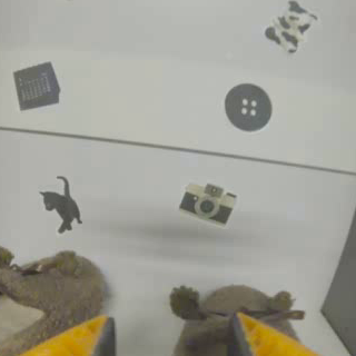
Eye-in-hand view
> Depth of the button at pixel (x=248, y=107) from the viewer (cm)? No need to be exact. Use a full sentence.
The camera sees the button at pixel (x=248, y=107) at a depth of 27 cm.
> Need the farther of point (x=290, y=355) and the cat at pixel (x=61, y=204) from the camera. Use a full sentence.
Of point (x=290, y=355) and the cat at pixel (x=61, y=204), the camera is farther from the cat at pixel (x=61, y=204).
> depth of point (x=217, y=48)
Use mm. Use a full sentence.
Looking through the camera, point (x=217, y=48) is about 268 mm away.
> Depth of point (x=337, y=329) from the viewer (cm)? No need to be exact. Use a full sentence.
The estimated depth of point (x=337, y=329) from the camera is 27 cm.
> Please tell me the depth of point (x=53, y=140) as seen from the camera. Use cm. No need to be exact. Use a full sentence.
Looking through the camera, point (x=53, y=140) is about 28 cm away.
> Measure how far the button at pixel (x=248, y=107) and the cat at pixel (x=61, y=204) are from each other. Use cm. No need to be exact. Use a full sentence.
Measured point to point, the button at pixel (x=248, y=107) and the cat at pixel (x=61, y=204) are 17 cm apart.
